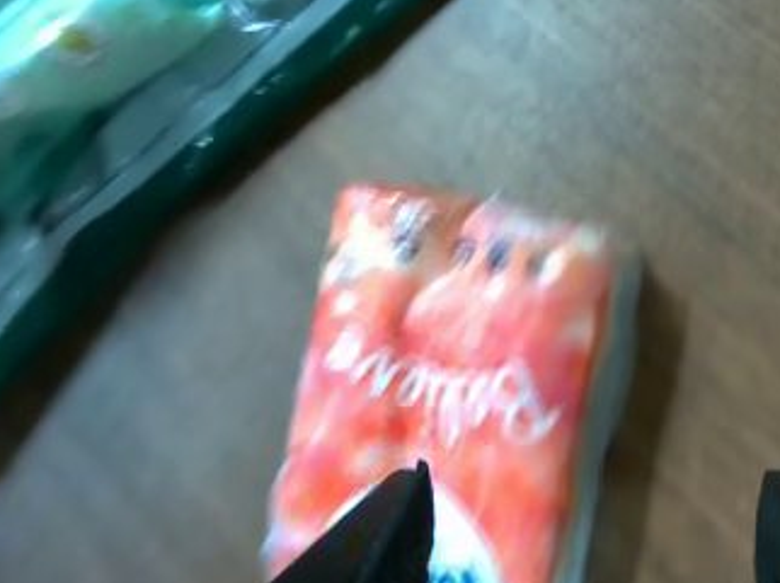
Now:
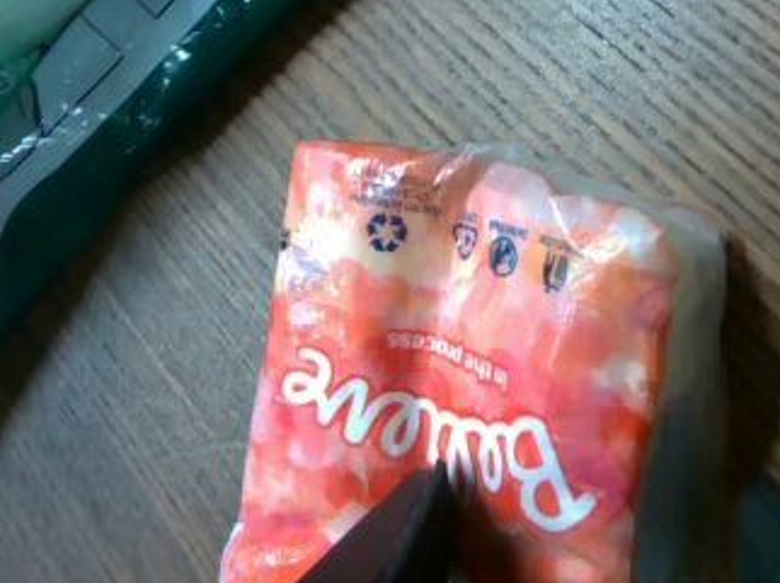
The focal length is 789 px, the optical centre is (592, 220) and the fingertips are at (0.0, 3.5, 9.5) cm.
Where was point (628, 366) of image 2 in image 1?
[582, 327]
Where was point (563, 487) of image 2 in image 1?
[535, 411]
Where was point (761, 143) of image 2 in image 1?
[657, 194]
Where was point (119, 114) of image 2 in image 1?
[168, 166]
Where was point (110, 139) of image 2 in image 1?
[158, 184]
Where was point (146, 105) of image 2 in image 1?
[189, 159]
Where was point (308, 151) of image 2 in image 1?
[353, 191]
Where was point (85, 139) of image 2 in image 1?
[139, 184]
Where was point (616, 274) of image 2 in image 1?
[576, 267]
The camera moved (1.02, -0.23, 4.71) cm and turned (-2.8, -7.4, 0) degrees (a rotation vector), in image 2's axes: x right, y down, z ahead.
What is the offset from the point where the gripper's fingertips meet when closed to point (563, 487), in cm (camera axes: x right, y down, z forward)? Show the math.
In image 1: (535, 411)
Lens distortion: small
Without the rotation = (535, 411) rotated by (2.8, 7.4, 0) degrees = (637, 370)
Disparity in y = 370 - 487 = -117 px
Pixels from centre = 370 - 220 = 150 px
Depth = (focal length * move down - pixels from centre * move ahead) / disparity = (789 * (-0.23) - 150 * 4.71) / (-117) = (-181.47 - 706.5) / (-117) = -887.97 / (-117) = 7.6 cm
Right of the camera = (x - centre x) * depth / focal length = (563 - 592) * 7.6 / 789 = -0.3 cm
Down from the camera = (y - centre y) * depth / focal length = (487 - 220) * 7.6 / 789 = 2.6 cm
From the fingertips = (right, down, depth) - fingertips = (-0.3, 2.6, 7.6) - (0.0, 3.5, 9.5) = (-0.3, -0.9, -1.9) cm
If I closed now, would that point be between the fingertips? maybe
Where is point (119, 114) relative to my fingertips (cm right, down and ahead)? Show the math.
In image 1: (168, 166)
Lens distortion: small
Without the rotation = (168, 166) rotated by (2.8, 7.4, 0) degrees = (290, 131)
Disparity in x = 290 - 119 = 171 px
Pixels from centre = 290 - 592 = -302 px
Depth = (focal length * move right - pixels from centre * move ahead) / disparity = (789 * 1.02 - (-302) * 4.71) / 171 = (804.78 - (-1422.42)) / 171 = 2227.2 / 171 = 13.0 cm
Right of the camera = (x - centre x) * depth / focal length = (119 - 592) * 13.0 / 789 = -7.8 cm
Down from the camera = (y - centre y) * depth / focal length = (114 - 220) * 13.0 / 789 = -1.7 cm
From the fingertips = (right, down, depth) - fingertips = (-7.8, -1.7, 13.0) - (0.0, 3.5, 9.5) = (-7.8, -5.2, 3.5) cm
If I closed now, would that point be between the fingertips? no
